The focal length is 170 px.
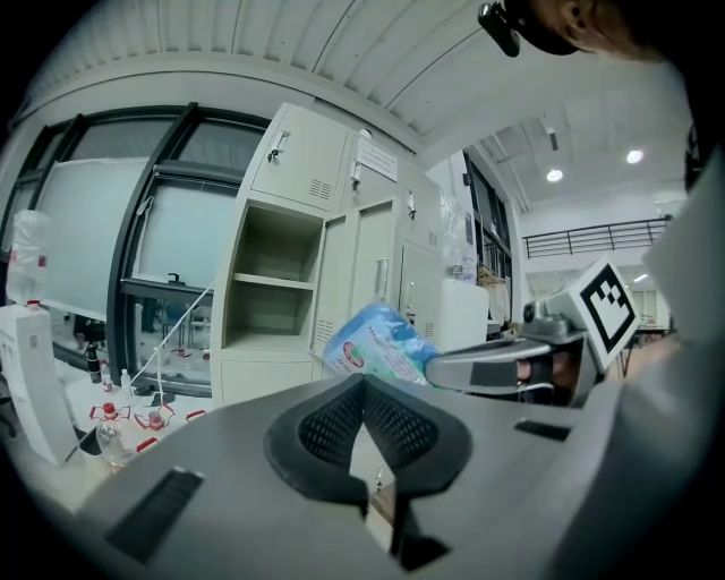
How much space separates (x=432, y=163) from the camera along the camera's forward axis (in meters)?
1.538

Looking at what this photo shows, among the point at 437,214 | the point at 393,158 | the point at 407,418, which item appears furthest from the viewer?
the point at 437,214

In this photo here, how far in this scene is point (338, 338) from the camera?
181mm

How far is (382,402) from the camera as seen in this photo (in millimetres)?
85

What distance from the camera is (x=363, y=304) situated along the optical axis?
402 millimetres

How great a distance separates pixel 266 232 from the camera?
0.718 metres

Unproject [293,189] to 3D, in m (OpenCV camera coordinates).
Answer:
(-0.214, -0.316, 0.470)

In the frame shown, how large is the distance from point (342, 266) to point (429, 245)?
54.7 cm

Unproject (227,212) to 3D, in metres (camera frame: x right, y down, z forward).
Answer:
(-0.942, -0.545, 0.948)

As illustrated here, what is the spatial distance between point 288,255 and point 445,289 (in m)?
0.833

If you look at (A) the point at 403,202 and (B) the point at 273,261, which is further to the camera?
(B) the point at 273,261

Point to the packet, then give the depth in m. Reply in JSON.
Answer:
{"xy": [380, 344], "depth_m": 0.153}

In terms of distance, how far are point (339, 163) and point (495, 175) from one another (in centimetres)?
513.9

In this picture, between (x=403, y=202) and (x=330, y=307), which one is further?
(x=403, y=202)

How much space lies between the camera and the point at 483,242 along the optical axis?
9.210 ft

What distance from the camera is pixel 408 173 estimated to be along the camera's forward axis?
0.746 meters

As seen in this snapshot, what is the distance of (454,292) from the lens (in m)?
0.827

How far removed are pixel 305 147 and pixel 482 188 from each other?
4.803m
